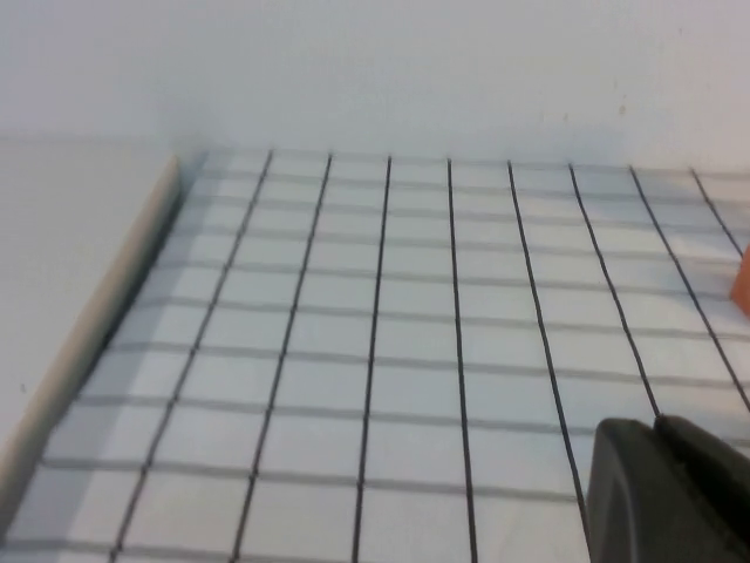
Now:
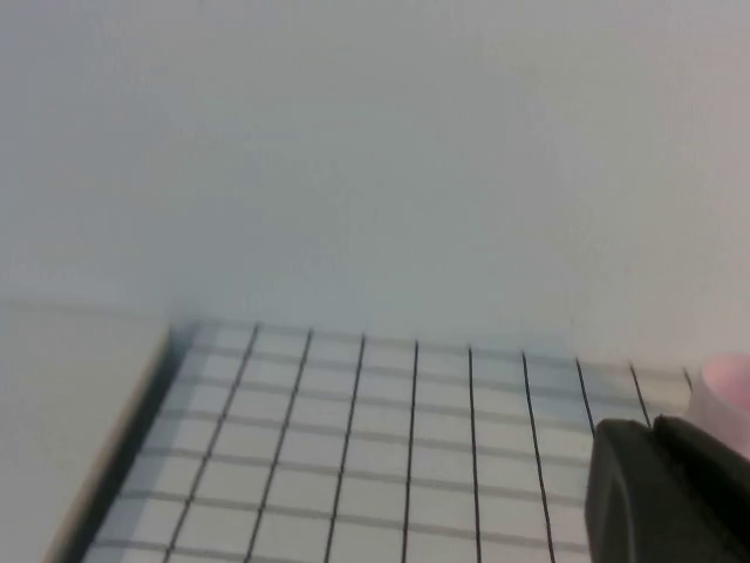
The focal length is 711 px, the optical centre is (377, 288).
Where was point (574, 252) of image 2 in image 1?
[621, 28]
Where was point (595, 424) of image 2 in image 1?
[661, 221]
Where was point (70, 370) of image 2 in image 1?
[70, 207]
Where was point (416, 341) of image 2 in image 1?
[449, 162]
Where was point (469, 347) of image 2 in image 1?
[509, 166]
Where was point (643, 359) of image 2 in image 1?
[707, 161]
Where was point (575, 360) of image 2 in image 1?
[629, 168]
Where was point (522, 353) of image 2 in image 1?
[569, 166]
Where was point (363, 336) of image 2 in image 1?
[389, 162]
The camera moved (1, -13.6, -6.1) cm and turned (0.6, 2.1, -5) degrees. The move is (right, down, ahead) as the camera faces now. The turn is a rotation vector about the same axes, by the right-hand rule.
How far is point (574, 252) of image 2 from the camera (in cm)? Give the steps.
Match in image 1: (621, 28)
Lens distortion: small
With the camera's turn undone = (621, 28) rotated by (-0.6, -2.1, 5) degrees = (612, 60)
Shift in y = 60 - 252 = -192 px
Pixels from centre = 60 - 288 = -228 px
Depth = (focal length * move down - pixels from centre * move ahead) / shift = (711 * (-13.6) - (-228) * (-6.1)) / (-192) = (-9669.6 - 1390.8) / (-192) = -11060.4 / (-192) = 57.6 cm
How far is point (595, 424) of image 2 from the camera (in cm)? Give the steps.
Match in image 1: (661, 221)
Lens distortion: small
With the camera's turn undone = (661, 221) rotated by (-0.6, -2.1, 5) degrees = (635, 253)
Shift in y = 253 - 424 = -171 px
Pixels from centre = 253 - 288 = -35 px
Depth = (focal length * move down - pixels from centre * move ahead) / shift = (711 * (-13.6) - (-35) * (-6.1)) / (-171) = (-9669.6 - 213.5) / (-171) = -9883.1 / (-171) = 57.8 cm
